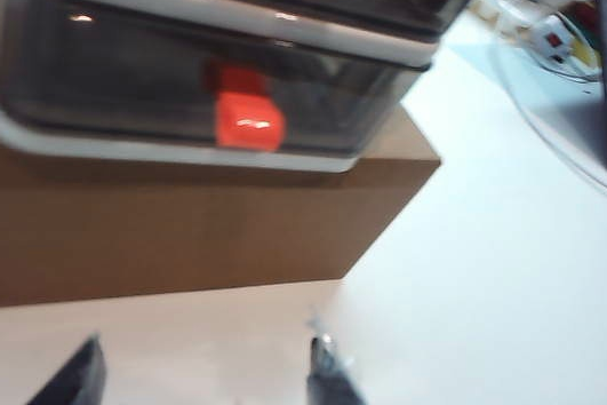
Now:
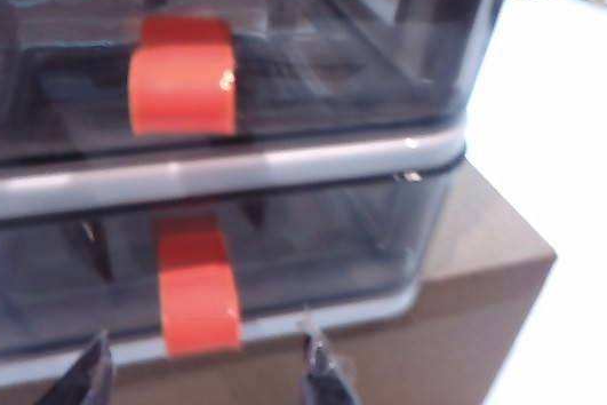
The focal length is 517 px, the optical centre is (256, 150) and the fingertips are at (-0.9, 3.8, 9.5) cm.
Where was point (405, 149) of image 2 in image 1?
[408, 47]
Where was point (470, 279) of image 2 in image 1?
[388, 163]
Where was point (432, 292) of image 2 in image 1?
[362, 166]
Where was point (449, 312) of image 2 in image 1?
[367, 184]
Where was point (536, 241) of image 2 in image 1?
[430, 151]
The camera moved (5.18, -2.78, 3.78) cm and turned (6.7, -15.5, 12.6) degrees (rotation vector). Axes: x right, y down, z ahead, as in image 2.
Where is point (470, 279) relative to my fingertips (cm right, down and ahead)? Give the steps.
In image 1: (388, 163)
Lens distortion: small
With the camera's turn undone = (388, 163) rotated by (-6.7, 15.5, -12.6) degrees = (560, 179)
Shift in y = 179 − 279 = -100 px
Pixels from centre = 179 − 150 = 29 px
Depth = (focal length × move down − pixels from centre × move ahead) ÷ shift = (517 × (-2.78) − 29 × 3.78) ÷ (-100) = (-1437.26 − 109.62) ÷ (-100) = -1546.88 ÷ (-100) = 15.5 cm
Right of the camera = (x − centre x) × depth ÷ focal length = (470 − 256) × 15.5 ÷ 517 = 6.4 cm
Down from the camera = (y − centre y) × depth ÷ focal length = (279 − 150) × 15.5 ÷ 517 = 3.9 cm
From the fingertips = (right, down, depth) − fingertips = (6.4, 3.9, 15.5) − (-0.9, 3.8, 9.5) = (7.3, 0.1, 6.0) cm
Between the fingers? no
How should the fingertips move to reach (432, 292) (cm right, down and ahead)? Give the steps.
In image 1: (362, 166)
Lens distortion: small
With the camera's turn undone = (362, 166) rotated by (-6.7, 15.5, -12.6) degrees = (529, 189)
Shift in y = 189 − 292 = -103 px
Pixels from centre = 189 − 150 = 39 px
Depth = (focal length × move down − pixels from centre × move ahead) ÷ shift = (517 × (-2.78) − 39 × 3.78) ÷ (-103) = (-1437.26 − 147.42) ÷ (-103) = -1584.68 ÷ (-103) = 15.4 cm
Right of the camera = (x − centre x) × depth ÷ focal length = (432 − 256) × 15.4 ÷ 517 = 5.2 cm
Down from the camera = (y − centre y) × depth ÷ focal length = (292 − 150) × 15.4 ÷ 517 = 4.2 cm
From the fingertips = (right, down, depth) − fingertips = (5.2, 4.2, 15.4) − (-0.9, 3.8, 9.5) = (6.1, 0.4, 5.9) cm
Between the fingers? no
